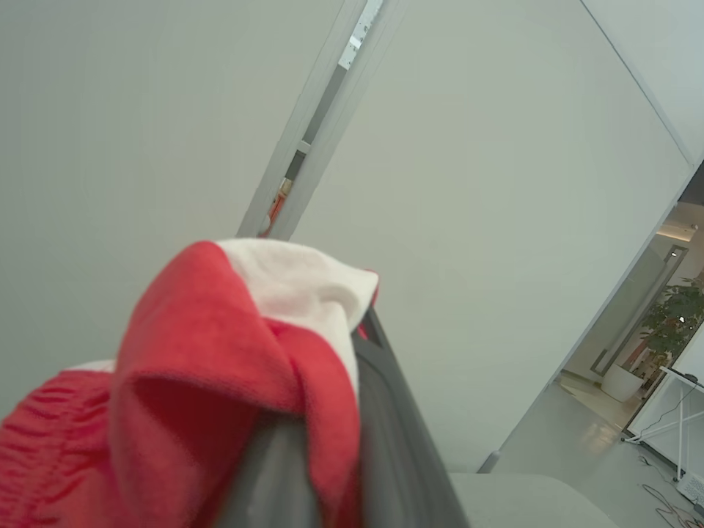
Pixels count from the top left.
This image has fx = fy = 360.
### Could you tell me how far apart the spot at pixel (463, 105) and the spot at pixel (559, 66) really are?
The segment joining the spot at pixel (463, 105) and the spot at pixel (559, 66) has a length of 23.6 centimetres.

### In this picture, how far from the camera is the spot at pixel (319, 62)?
From the lens, the spot at pixel (319, 62) is about 53.6 centimetres away.

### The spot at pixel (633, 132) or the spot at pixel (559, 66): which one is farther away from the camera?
When the spot at pixel (633, 132) and the spot at pixel (559, 66) are compared by camera distance, the farther is the spot at pixel (633, 132).

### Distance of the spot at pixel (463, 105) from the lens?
The z-distance from the camera to the spot at pixel (463, 105) is 66.3 centimetres.

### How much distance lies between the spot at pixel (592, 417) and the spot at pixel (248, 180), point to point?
The straight-line distance between the spot at pixel (592, 417) and the spot at pixel (248, 180) is 366.2 centimetres.

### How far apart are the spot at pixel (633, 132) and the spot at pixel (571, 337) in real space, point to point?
The 3D distance between the spot at pixel (633, 132) and the spot at pixel (571, 337) comes to 57.8 centimetres.

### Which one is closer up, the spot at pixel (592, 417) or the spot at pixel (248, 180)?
For the spot at pixel (592, 417) versus the spot at pixel (248, 180), closer to the camera is the spot at pixel (248, 180).

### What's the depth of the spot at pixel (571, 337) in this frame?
The distance between the lens and the spot at pixel (571, 337) is 110.1 centimetres.

